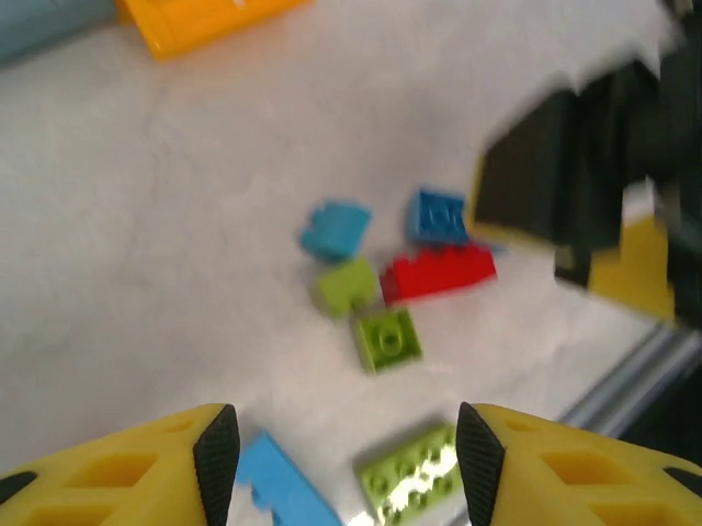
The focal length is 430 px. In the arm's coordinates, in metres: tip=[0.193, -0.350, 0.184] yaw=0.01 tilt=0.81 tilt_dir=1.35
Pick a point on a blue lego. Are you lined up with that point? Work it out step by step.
Blue lego: pixel (332, 236)
Going straight down, the gripper lands at: (279, 416)
Error right in the picture ≈ 0.024 m
Error up in the picture ≈ 0.099 m
Picture right, in the arm's axes = (cos(yaw), sin(yaw)) = (cos(0.01), sin(0.01)) = (1.000, 0.010)
Picture up, in the arm's axes = (-sin(yaw), cos(yaw)) = (-0.010, 1.000)
Move = error right × picture right + error up × picture up = 0.024 × (1.000, 0.010) + 0.099 × (-0.010, 1.000) = (0.023, 0.099) m
New position = tip + move = (0.193, -0.350) + (0.023, 0.099) = (0.216, -0.251) m
Distance to move = √(0.023² + 0.099²) = 0.102 m
Lined up (within 0.02 m)? 0.102 ≥ 0.02, so no
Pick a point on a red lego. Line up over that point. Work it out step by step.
Red lego: pixel (452, 267)
Going straight down, the gripper lands at: (279, 416)
Error right in the picture ≈ 0.096 m
Error up in the picture ≈ 0.082 m
Picture right, in the arm's axes = (cos(yaw), sin(yaw)) = (cos(0.01), sin(0.01)) = (1.000, 0.010)
Picture up, in the arm's axes = (-sin(yaw), cos(yaw)) = (-0.010, 1.000)
Move = error right × picture right + error up × picture up = 0.096 × (1.000, 0.010) + 0.082 × (-0.010, 1.000) = (0.095, 0.083) m
New position = tip + move = (0.193, -0.350) + (0.095, 0.083) = (0.288, -0.267) m
Distance to move = √(0.095² + 0.083²) = 0.126 m
Lined up already (within 0.02 m)? 0.126 ≥ 0.02, so no
